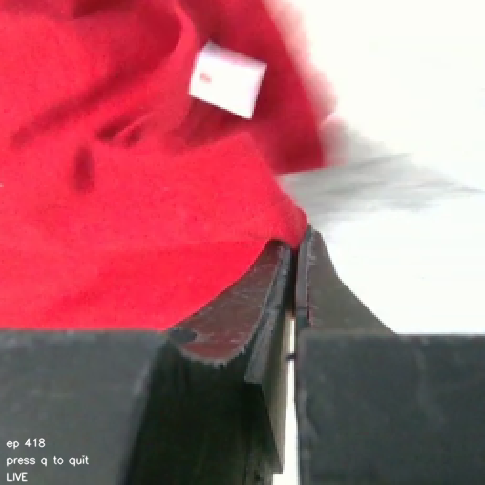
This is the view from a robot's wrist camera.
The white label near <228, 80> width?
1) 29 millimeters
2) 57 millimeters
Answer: 1)
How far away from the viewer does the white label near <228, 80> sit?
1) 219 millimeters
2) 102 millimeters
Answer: 1)
